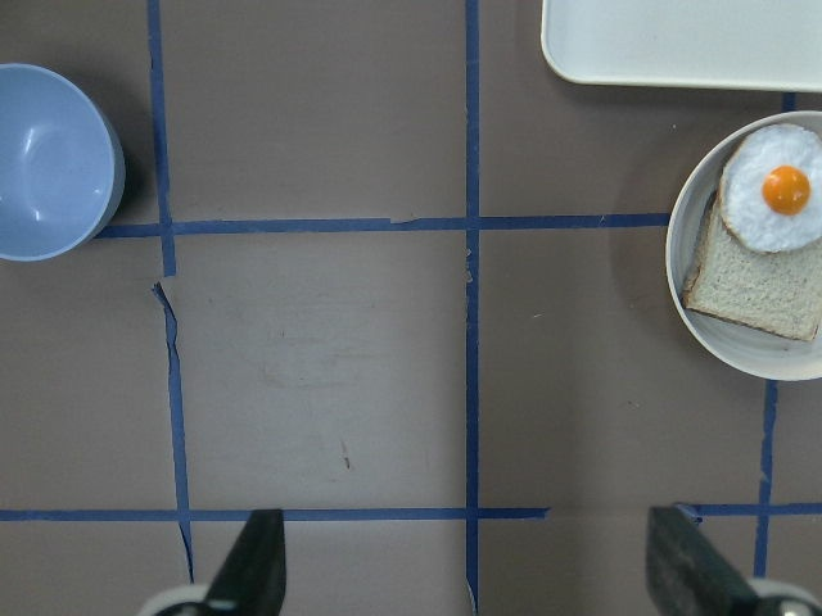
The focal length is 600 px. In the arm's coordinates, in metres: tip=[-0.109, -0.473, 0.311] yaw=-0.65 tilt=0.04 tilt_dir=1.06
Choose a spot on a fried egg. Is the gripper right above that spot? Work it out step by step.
Fried egg: at (772, 179)
Where the gripper would land: (435, 352)
Gap right in the image ≈ 0.243 m
Gap up in the image ≈ 0.126 m
Image right, in the arm's axes = (cos(yaw), sin(yaw)) = (cos(-0.65), sin(-0.65)) = (0.796, -0.605)
Image up, in the arm's axes = (-sin(yaw), cos(yaw)) = (0.605, 0.796)
Move = gap right × image right + gap up × image up = 0.243 × (0.796, -0.605) + 0.126 × (0.605, 0.796) = (0.270, -0.047) m
Goal = tip + move = (-0.109, -0.473) + (0.270, -0.047) = (0.161, -0.520) m
Length of the move = √(0.270² + (-0.047)²) = 0.274 m
Lined up (within 0.02 m)? 0.274 ≥ 0.02, so no
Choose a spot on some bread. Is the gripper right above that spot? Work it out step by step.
Bread: at (768, 291)
Where the gripper would land: (435, 352)
Gap right in the image ≈ 0.250 m
Gap up in the image ≈ 0.044 m
Image right, in the arm's axes = (cos(yaw), sin(yaw)) = (cos(-0.65), sin(-0.65)) = (0.796, -0.605)
Image up, in the arm's axes = (-sin(yaw), cos(yaw)) = (0.605, 0.796)
Move = gap right × image right + gap up × image up = 0.250 × (0.796, -0.605) + 0.044 × (0.605, 0.796) = (0.226, -0.116) m
Goal = tip + move = (-0.109, -0.473) + (0.226, -0.116) = (0.117, -0.589) m
Length of the move = √(0.226² + (-0.116)²) = 0.254 m
Lined up (within 0.02 m)? 0.254 ≥ 0.02, so no
